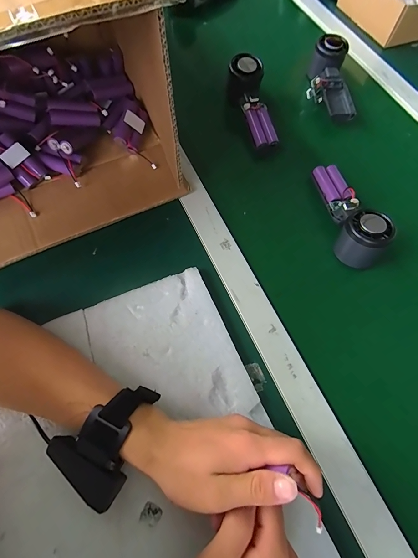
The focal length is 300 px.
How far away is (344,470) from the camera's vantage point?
294mm

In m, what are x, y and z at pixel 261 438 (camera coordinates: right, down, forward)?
(0.040, 0.120, 0.226)

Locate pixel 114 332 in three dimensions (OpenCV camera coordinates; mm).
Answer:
(-104, 59, 329)

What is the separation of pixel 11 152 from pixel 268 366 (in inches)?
16.37

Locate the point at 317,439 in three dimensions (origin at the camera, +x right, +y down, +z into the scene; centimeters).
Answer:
(11.2, 16.5, 30.8)

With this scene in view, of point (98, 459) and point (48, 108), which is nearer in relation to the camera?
point (98, 459)

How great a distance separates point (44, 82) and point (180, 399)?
1.499 feet

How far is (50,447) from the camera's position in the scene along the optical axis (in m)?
0.26

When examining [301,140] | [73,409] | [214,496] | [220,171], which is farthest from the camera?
[301,140]

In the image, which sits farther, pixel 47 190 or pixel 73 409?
pixel 47 190

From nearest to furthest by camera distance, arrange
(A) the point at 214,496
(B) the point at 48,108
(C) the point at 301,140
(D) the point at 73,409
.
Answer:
(A) the point at 214,496, (D) the point at 73,409, (B) the point at 48,108, (C) the point at 301,140

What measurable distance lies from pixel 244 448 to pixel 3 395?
20.9cm

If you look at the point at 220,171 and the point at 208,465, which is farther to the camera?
the point at 220,171

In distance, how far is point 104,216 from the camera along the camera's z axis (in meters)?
0.40

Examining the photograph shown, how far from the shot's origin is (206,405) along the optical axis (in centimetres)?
30.5

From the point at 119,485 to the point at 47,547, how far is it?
0.226ft

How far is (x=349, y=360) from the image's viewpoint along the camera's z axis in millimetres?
564

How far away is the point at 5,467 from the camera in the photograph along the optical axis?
10.62 inches

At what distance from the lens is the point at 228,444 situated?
0.22 m

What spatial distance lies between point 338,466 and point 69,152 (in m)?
0.49

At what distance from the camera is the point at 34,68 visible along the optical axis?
0.38m

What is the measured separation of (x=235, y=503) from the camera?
0.21 m

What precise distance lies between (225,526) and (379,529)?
166mm
